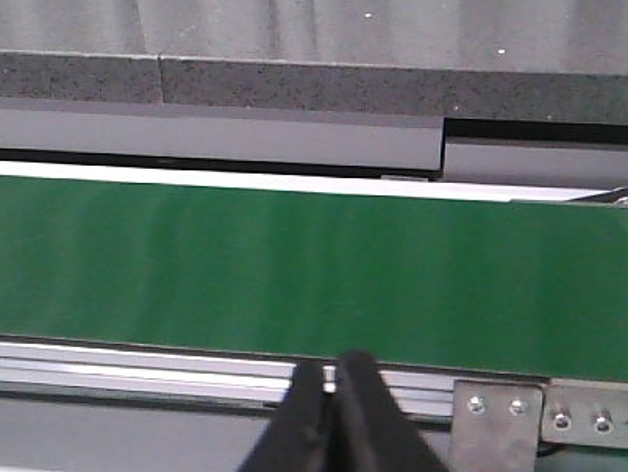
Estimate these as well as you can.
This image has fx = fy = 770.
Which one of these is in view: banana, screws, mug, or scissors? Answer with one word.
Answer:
Screws
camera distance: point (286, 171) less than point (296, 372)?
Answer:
nope
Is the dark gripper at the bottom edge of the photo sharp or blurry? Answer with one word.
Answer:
Blurry
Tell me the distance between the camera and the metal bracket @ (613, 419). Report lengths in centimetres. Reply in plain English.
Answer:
Around 29.4 cm.
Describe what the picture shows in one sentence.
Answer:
A green conveyor-like surface with metal rails runs across the view in front of a speckled grey ledge, with a blurry dark gripper at the bottom.
